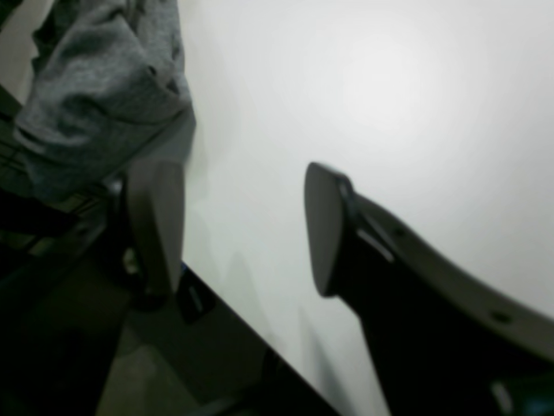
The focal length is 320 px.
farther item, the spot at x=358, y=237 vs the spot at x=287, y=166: The spot at x=287, y=166.
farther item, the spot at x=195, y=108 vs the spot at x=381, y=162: The spot at x=195, y=108.
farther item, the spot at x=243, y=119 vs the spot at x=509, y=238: The spot at x=243, y=119.
